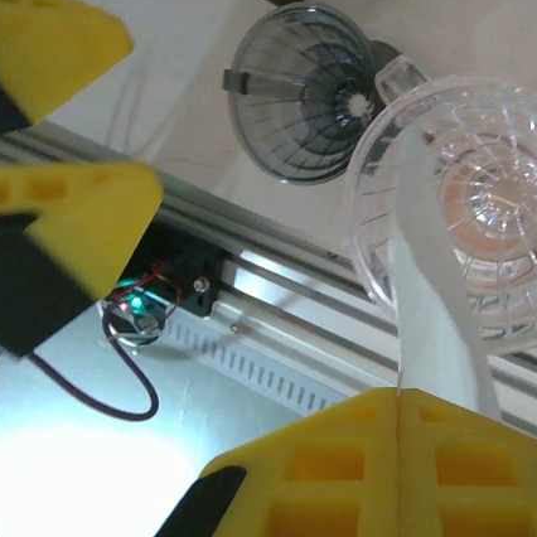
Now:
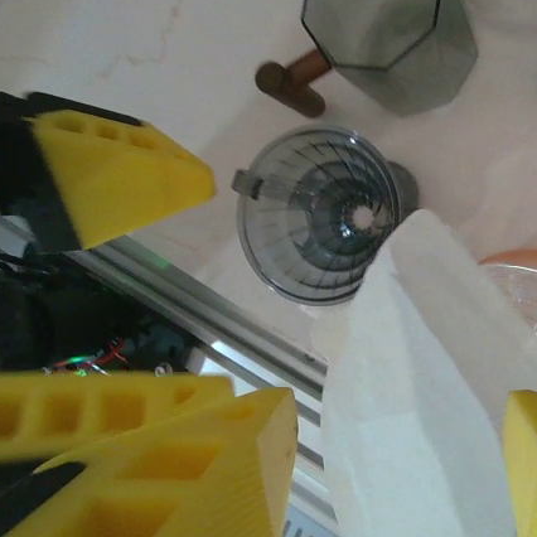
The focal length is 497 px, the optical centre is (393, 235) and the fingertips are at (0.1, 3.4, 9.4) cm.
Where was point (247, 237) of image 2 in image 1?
[242, 131]
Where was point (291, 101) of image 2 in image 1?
out of view
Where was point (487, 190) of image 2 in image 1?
[476, 53]
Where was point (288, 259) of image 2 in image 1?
[285, 148]
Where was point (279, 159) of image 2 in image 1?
[259, 49]
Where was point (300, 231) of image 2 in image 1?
[296, 122]
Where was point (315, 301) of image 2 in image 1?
[313, 181]
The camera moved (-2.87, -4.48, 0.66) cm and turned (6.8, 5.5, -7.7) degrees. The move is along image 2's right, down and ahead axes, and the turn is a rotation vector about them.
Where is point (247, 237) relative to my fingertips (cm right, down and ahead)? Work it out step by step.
In image 1: (242, 131)
Lens distortion: small
Without the rotation = (242, 131) rotated by (-6.8, -5.5, 7.7) degrees = (204, 166)
Disparity in y = 166 − 237 = -71 px
Pixels from centre = 166 − 235 = -69 px
Depth = (focal length × move down − pixels from centre × move ahead) / disparity = (497 × (-4.48) − (-69) × 0.66) / (-71) = (-2226.56 − (-45.54)) / (-71) = -2181.02 / (-71) = 30.7 cm
Right of the camera = (x − centre x) × depth / focal length = (247 − 393) × 30.7 / 497 = -9.0 cm
Down from the camera = (y − centre y) × depth / focal length = (237 − 235) × 30.7 / 497 = 0.1 cm
Offset = (right, down, depth) − fingertips = (-9.0, 0.1, 30.7) − (0.1, 3.4, 9.4) = (-9.1, -3.3, 21.3) cm
Between the fingers? no
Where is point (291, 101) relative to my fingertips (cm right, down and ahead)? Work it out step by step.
In image 1: out of view, so can't triangulate
Estimated depth ≈ 31.4 cm
Right of the camera = (x − centre x) × depth / focal length = (291 − 393) × 31.4 / 497 = -6.4 cm
Down from the camera = (y − centre y) × depth / focal length = (101 − 235) × 31.4 / 497 = -8.5 cm
Offset = (right, down, depth) − fingertips = (-6.4, -8.5, 31.4) − (0.1, 3.4, 9.4) = (-6.5, -11.9, 22.0) cm
Between the fingers? no
